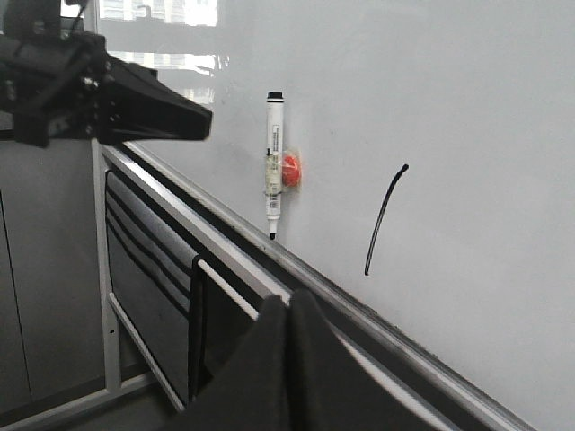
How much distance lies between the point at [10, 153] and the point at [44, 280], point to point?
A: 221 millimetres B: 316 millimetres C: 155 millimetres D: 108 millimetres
B
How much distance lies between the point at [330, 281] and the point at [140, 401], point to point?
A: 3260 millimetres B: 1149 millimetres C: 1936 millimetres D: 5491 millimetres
B
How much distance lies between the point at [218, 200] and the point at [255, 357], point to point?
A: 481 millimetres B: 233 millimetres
A
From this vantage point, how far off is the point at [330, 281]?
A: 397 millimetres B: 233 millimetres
A
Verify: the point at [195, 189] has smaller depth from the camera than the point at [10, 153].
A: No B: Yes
B
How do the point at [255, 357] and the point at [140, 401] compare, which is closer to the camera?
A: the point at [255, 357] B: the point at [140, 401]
A
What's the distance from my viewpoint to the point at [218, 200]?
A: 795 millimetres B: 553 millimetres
B
